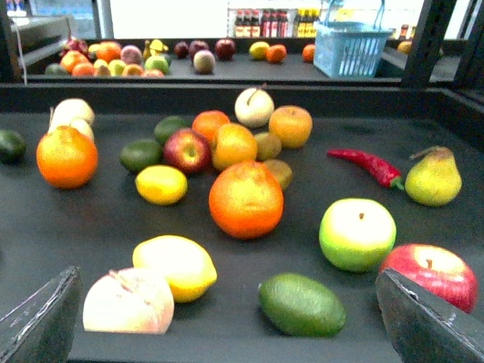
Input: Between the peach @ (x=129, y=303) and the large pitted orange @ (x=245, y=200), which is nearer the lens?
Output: The peach
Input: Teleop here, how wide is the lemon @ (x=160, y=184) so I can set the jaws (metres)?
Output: About 0.083 metres
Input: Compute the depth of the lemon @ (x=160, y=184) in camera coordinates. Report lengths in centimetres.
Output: About 55.1 centimetres
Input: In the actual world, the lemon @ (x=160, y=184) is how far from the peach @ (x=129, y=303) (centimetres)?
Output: About 26.9 centimetres
